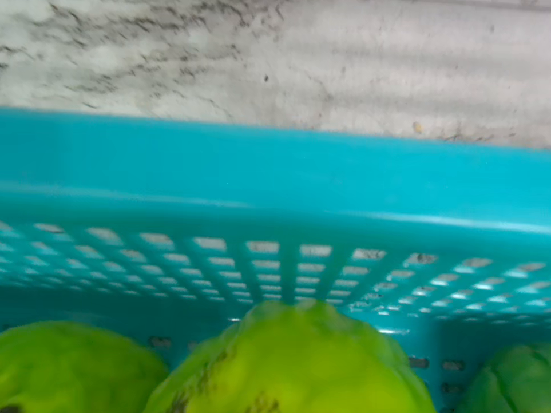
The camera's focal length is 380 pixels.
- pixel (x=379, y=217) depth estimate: 0.062m.
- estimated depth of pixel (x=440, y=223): 0.062m.
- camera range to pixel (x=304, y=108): 0.156m.
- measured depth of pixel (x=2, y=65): 0.171m.
